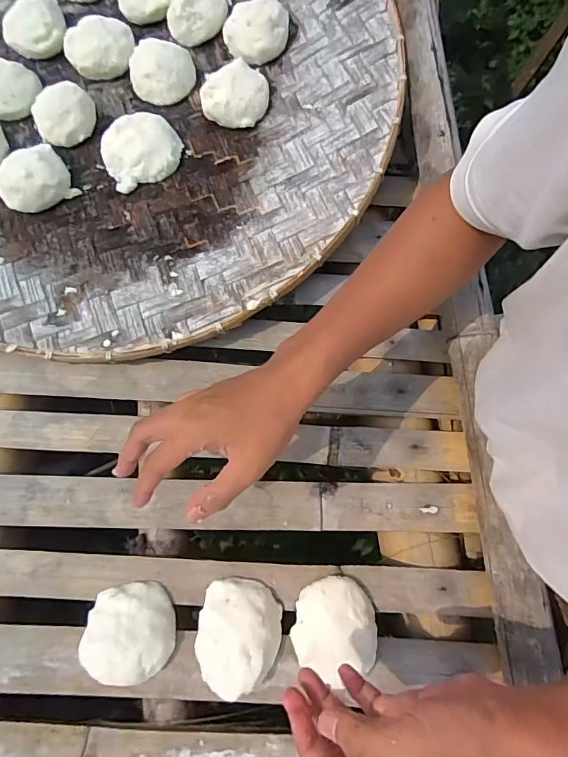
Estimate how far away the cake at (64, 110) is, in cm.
56.9
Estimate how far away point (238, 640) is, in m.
0.418
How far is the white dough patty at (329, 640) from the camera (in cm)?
43.6
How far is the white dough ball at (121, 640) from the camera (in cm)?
43.6
